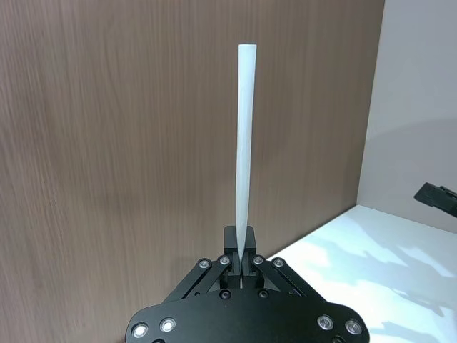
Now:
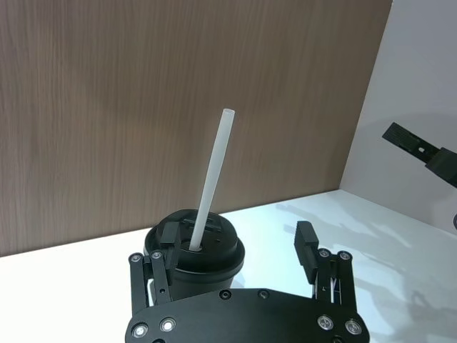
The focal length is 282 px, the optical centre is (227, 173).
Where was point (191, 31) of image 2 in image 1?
[184, 105]
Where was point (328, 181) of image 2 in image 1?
[345, 198]
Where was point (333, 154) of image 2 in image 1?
[346, 173]
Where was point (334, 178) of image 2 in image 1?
[351, 194]
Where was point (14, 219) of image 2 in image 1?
out of view
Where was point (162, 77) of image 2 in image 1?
[162, 162]
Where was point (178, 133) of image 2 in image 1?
[189, 210]
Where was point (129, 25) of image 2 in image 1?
[118, 122]
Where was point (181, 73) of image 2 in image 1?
[181, 150]
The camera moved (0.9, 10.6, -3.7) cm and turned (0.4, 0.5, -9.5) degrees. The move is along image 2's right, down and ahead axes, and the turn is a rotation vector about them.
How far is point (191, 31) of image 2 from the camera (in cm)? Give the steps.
Match in image 1: (184, 105)
Lens distortion: small
Corrected for the turn = (184, 105) rotated by (-0.4, -0.5, 9.5) degrees = (193, 101)
Shift in y = 101 − 31 = 70 px
Pixels from centre = 101 − 173 = -72 px
Depth = (focal length × move down − pixels from centre × move ahead) ÷ shift = (282 × 10.6 − (-72) × (-3.7)) ÷ 70 = (2989.2 − 266.4) ÷ 70 = 2722.8 ÷ 70 = 38.9 cm
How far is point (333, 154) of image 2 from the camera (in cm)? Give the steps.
Match in image 1: (346, 173)
Lens distortion: small
Corrected for the turn = (346, 173) rotated by (-0.4, -0.5, 9.5) degrees = (341, 194)
Shift in y = 194 − 154 = 40 px
Pixels from centre = 194 − 173 = 21 px
Depth = (focal length × move down − pixels from centre × move ahead) ÷ shift = (282 × 10.6 − 21 × (-3.7)) ÷ 40 = (2989.2 − (-77.7)) ÷ 40 = 3066.9 ÷ 40 = 76.7 cm
